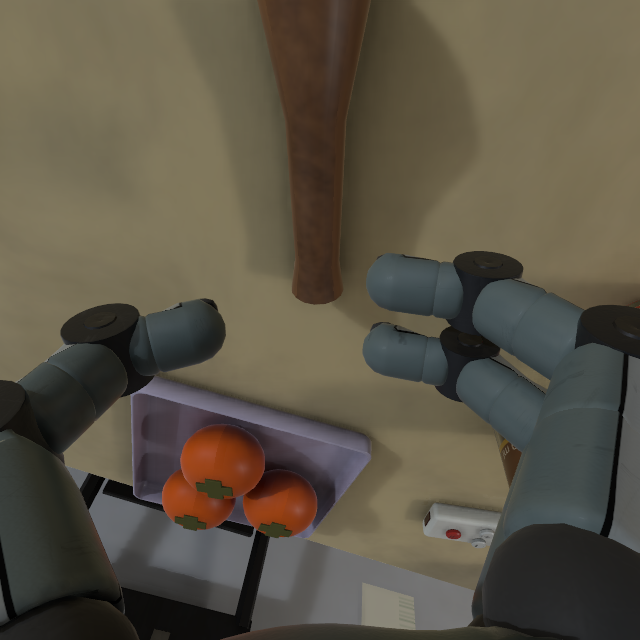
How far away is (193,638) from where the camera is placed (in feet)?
2.466

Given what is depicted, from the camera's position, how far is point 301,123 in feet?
0.509

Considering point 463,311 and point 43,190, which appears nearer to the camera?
point 463,311

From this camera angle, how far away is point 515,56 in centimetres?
16.0

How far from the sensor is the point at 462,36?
0.516 ft

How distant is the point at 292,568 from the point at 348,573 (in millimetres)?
161

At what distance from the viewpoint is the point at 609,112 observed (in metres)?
0.168

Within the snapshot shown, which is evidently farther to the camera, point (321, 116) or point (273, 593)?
point (273, 593)

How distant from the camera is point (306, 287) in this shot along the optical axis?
211mm

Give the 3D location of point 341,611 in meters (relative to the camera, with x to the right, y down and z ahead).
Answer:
(0.054, 0.727, 0.982)

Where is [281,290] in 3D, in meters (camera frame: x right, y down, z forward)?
(-0.024, -0.019, 0.249)

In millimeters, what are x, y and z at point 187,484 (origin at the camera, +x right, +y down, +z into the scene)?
(-122, 151, 363)

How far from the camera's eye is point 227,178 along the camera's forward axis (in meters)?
0.206

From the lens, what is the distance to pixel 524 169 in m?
0.187

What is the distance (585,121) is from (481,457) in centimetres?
26.9

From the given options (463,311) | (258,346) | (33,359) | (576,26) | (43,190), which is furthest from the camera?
(33,359)

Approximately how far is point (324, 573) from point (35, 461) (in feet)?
3.783

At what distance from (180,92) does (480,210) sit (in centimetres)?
15.6

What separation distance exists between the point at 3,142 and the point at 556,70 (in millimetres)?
267

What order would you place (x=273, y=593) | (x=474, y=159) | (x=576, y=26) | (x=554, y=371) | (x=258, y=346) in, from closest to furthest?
(x=554, y=371)
(x=576, y=26)
(x=474, y=159)
(x=258, y=346)
(x=273, y=593)

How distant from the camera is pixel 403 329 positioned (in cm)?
11.5

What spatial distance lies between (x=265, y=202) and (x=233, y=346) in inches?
4.58

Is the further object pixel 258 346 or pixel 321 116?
pixel 258 346
